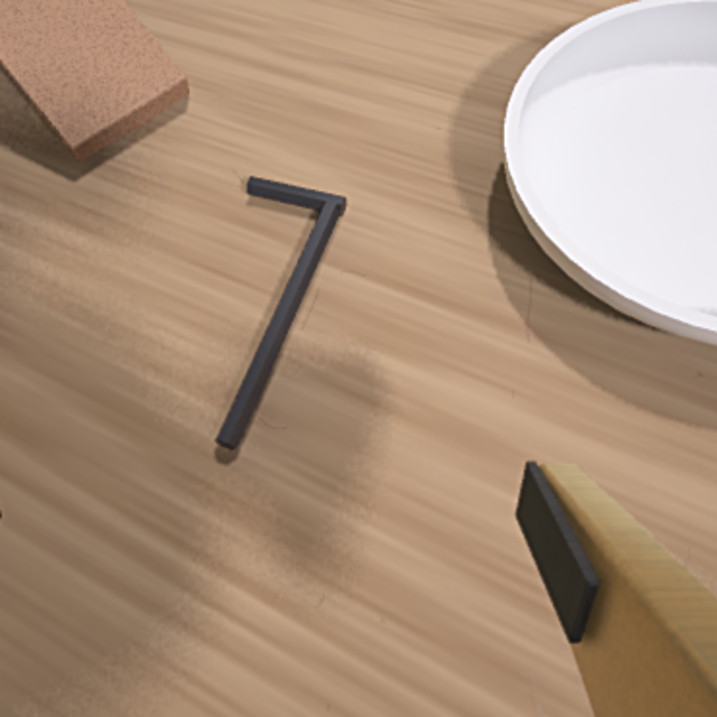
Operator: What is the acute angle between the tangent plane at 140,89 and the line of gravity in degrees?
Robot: 67 degrees
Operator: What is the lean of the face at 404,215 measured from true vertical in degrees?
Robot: 90 degrees
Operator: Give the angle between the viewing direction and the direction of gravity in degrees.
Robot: 27 degrees
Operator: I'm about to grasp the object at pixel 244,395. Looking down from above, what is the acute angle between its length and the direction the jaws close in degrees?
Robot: 70 degrees
